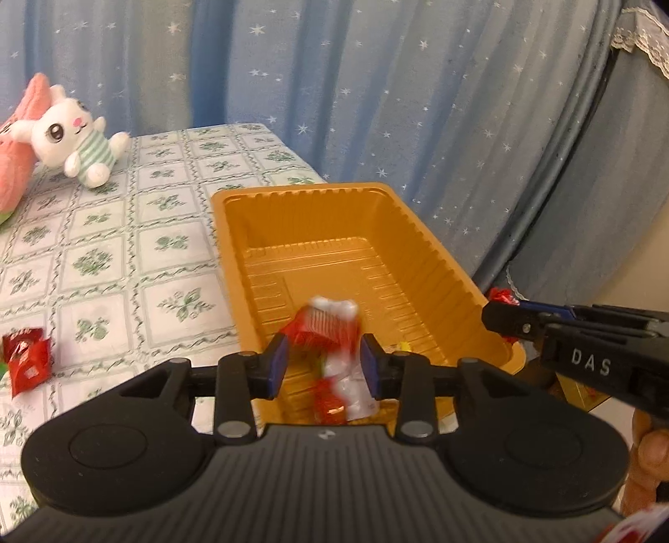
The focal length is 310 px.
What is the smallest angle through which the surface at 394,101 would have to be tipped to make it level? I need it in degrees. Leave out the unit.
88
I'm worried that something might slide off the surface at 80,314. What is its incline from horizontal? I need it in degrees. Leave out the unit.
0
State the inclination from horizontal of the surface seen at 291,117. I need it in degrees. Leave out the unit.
90
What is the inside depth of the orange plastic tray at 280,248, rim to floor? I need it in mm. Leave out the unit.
62
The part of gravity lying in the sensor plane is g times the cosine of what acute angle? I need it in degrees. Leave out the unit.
44
